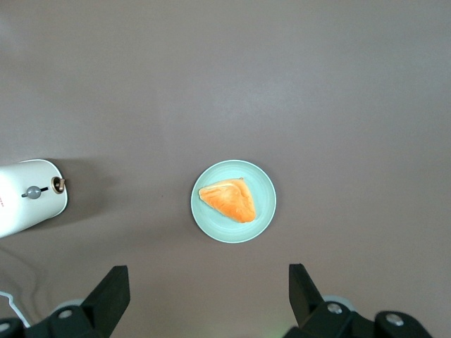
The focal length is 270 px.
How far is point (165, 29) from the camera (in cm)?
60.5
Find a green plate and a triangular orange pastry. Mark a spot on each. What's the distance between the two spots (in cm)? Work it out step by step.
Green plate: pixel (221, 228), depth ~ 65.2 cm
Triangular orange pastry: pixel (229, 196), depth ~ 61.5 cm
Gap in the image plane ~ 8.2 cm
Depth gap = 65.2 - 61.5 = 3.7 cm
Distance = sqrt(gap in the image plane**2 + depth gap**2) = sqrt(8.2**2 + 3.7**2) = 9.0 cm
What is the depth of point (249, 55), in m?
0.62
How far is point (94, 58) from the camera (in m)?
0.60
